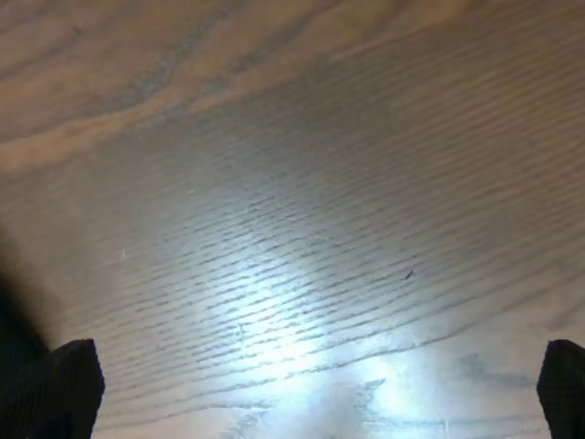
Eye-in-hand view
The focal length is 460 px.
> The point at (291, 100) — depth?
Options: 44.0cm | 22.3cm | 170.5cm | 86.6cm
22.3cm
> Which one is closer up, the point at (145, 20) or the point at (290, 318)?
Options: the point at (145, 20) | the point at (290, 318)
the point at (145, 20)
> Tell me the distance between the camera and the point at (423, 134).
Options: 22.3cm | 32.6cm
22.3cm
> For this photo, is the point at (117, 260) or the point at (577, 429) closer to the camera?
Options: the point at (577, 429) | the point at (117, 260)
the point at (577, 429)
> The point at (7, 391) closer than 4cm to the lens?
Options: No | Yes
No
